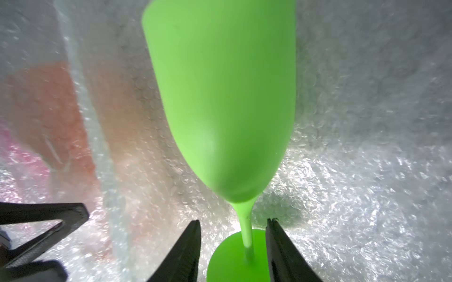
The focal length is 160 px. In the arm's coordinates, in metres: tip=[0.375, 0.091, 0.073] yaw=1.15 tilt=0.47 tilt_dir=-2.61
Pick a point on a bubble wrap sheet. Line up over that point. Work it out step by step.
Bubble wrap sheet: pixel (357, 195)
Spot straight below the gripper: (234, 221)
Gap right in the image: about 0.079 m
Gap up in the image: about 0.005 m
Image right, in the arm's axes = (cos(yaw), sin(yaw)) = (cos(1.15), sin(1.15)) = (0.408, 0.913)
Image up, in the arm's axes = (-sin(yaw), cos(yaw)) = (-0.913, 0.408)
Move = gap right * image right + gap up * image up = 0.079 * (0.408, 0.913) + 0.005 * (-0.913, 0.408) = (0.028, 0.074) m
New position = tip + move = (0.375, 0.091) + (0.028, 0.074) = (0.403, 0.165) m
Distance to move = sqrt(0.028^2 + 0.074^2) = 0.079 m
Lined up before the move (within 0.02 m)? 0.079 >= 0.02, so no
